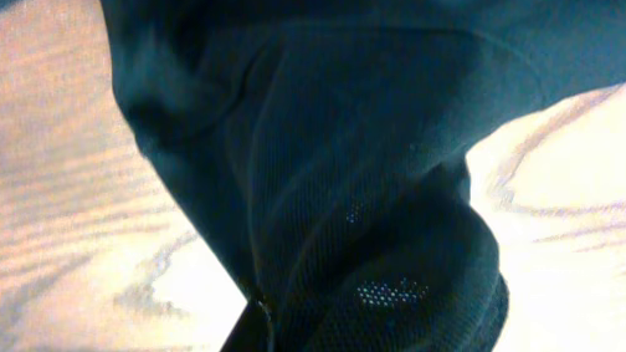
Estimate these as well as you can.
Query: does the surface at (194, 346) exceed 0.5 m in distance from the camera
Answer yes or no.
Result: no
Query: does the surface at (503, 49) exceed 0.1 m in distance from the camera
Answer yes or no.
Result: yes
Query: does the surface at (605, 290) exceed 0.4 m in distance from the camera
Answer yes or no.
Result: no
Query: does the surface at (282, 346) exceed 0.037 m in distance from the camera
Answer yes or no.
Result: yes
